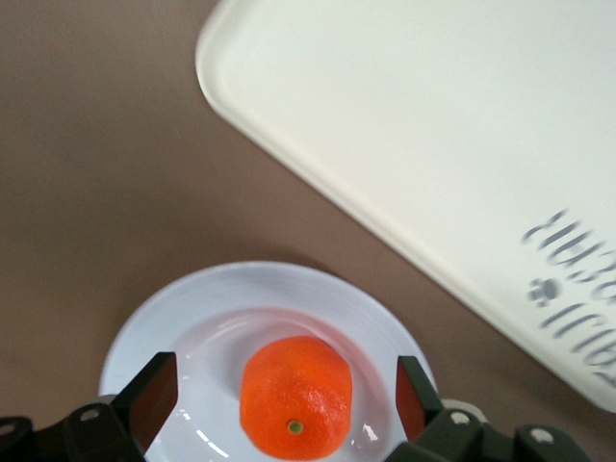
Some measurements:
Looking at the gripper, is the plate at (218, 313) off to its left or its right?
Looks like left.
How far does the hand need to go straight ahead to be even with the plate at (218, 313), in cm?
About 7.1 cm along the axis.
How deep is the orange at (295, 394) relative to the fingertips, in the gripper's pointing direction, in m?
0.040 m along the approach axis.
